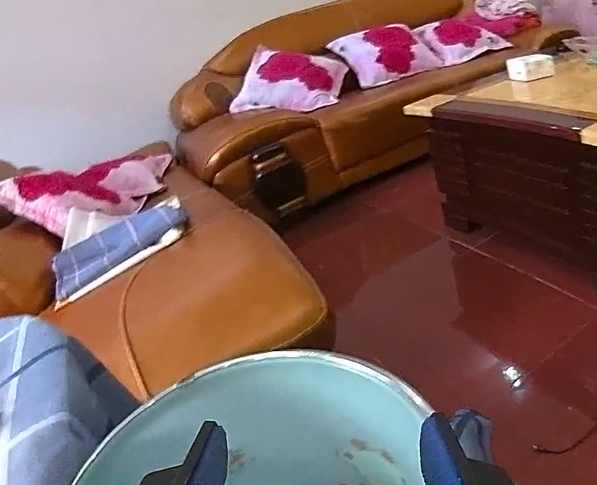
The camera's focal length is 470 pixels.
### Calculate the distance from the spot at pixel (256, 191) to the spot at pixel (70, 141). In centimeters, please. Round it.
126 centimeters.

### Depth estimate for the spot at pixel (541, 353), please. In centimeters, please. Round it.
95 centimeters.

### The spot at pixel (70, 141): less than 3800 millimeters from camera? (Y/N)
Y.

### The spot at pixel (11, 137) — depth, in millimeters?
2191 millimeters.

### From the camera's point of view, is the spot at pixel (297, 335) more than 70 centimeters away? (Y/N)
Y.

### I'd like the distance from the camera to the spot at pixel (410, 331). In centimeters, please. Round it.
118 centimeters.

